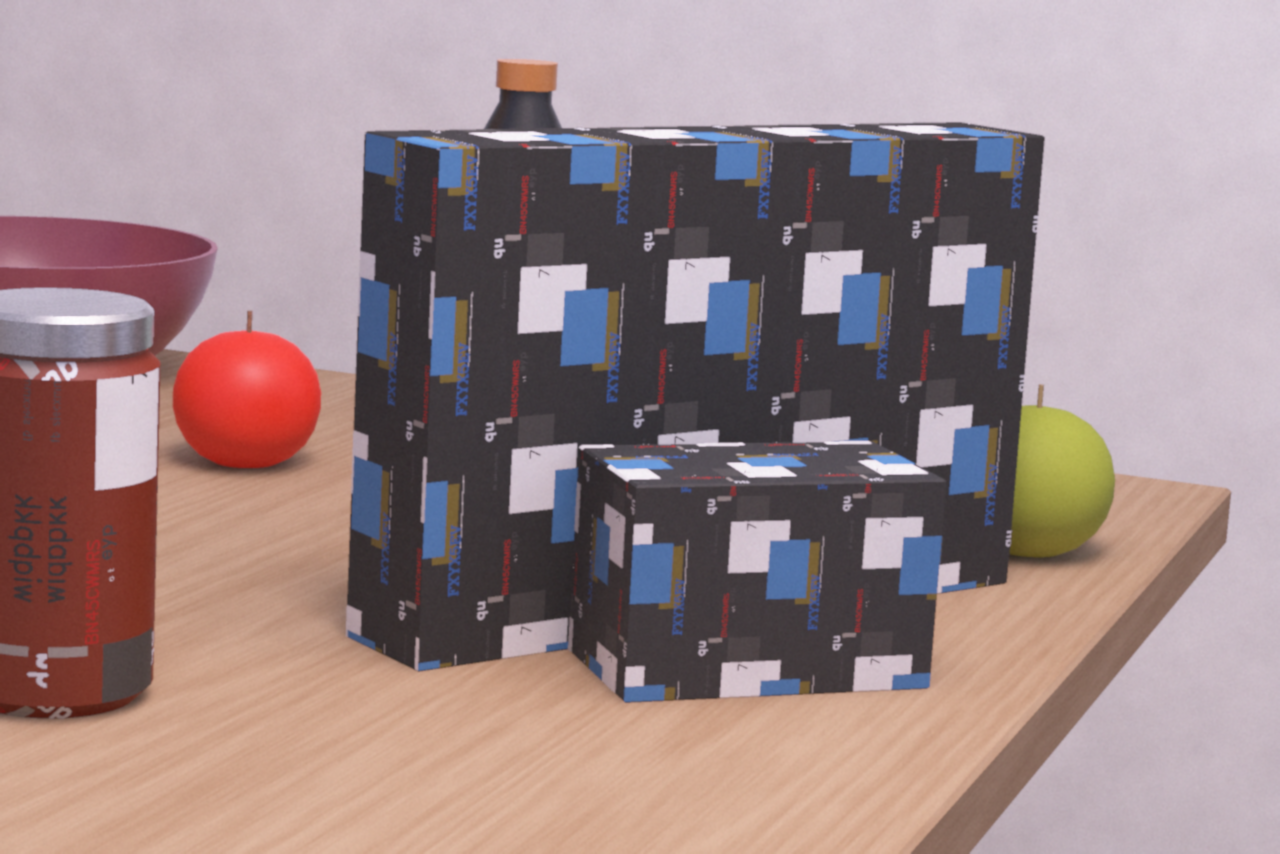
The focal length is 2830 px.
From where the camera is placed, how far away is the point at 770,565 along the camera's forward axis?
100.3 cm

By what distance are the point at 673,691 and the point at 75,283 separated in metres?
0.540

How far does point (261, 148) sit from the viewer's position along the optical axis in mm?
1943

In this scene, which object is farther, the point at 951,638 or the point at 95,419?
the point at 951,638

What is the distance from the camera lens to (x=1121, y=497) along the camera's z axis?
137.4 centimetres

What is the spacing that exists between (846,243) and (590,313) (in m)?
0.124

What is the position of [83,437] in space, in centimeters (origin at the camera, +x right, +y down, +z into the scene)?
(-18.1, 0.3, 92.0)

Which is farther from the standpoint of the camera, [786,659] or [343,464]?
[343,464]

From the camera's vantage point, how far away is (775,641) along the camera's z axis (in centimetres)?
101.0

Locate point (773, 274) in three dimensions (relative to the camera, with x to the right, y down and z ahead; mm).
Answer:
(51, -58, 1083)

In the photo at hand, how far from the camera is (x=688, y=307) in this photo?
1061mm

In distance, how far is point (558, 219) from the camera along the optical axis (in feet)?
3.337

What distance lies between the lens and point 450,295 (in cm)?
99.5

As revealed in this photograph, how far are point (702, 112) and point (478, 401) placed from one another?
84.1 cm

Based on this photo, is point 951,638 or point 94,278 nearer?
point 951,638

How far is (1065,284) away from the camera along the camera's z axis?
1.757 meters

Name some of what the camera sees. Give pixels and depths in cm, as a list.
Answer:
- jar (77, 501): 92.4 cm

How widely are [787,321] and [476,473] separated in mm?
149
